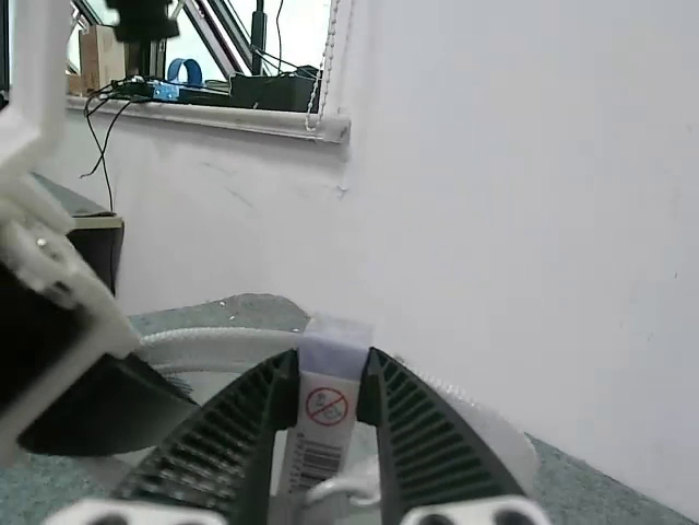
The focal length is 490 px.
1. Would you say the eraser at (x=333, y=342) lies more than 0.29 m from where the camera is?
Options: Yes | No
No
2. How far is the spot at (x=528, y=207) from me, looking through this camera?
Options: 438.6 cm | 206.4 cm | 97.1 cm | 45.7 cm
45.7 cm
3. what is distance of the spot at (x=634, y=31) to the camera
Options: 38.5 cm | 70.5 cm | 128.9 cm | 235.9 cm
38.5 cm
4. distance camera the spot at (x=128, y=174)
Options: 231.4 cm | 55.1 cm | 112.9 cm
112.9 cm
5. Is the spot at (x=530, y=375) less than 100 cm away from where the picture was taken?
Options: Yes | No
Yes
